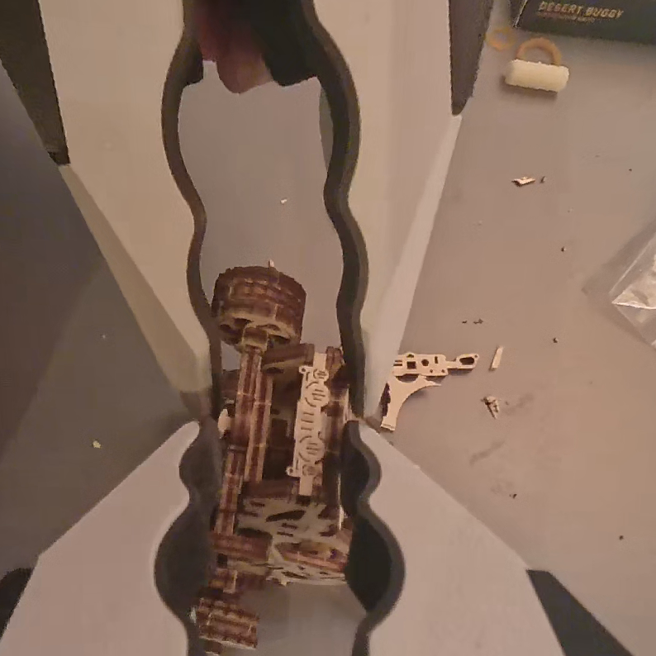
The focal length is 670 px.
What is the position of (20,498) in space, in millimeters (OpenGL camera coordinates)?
(-109, -61, -220)

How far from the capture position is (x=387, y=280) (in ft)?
0.476

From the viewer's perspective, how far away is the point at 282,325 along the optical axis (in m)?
0.154

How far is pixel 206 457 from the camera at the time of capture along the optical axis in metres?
0.118

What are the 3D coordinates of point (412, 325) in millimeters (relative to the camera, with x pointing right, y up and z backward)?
(33, -3, -281)

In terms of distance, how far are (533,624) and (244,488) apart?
7.4 centimetres

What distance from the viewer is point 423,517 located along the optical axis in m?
0.100

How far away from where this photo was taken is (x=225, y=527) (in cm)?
13.6

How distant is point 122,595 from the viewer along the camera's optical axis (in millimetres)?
79

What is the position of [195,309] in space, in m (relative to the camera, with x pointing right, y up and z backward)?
(-0.028, 0.002, -0.140)

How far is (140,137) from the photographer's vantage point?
0.133 meters

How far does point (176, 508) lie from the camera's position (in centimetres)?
9.9

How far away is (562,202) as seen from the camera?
0.323m

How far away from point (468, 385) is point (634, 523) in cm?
8.3
